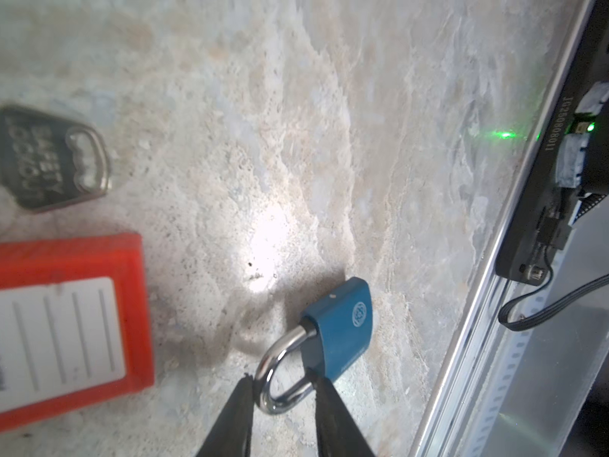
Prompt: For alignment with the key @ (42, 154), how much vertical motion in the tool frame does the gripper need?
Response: Approximately 7.7 cm up.

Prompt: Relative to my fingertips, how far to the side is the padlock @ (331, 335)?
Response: From here, 2.0 cm to the right.

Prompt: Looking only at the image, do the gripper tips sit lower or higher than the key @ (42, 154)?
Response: In the image, the gripper tips appear lower than the key @ (42, 154).

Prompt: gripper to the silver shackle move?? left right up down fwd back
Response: Should be 0.5 cm to the left, 0.5 cm down and 0.1 cm back.

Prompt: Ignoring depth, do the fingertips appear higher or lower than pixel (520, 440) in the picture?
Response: In the picture, the fingertips appear higher than pixel (520, 440).

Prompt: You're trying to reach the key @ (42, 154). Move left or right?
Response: Going by the photo, left.

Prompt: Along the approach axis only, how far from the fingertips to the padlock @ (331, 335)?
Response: Something like 1.5 cm.

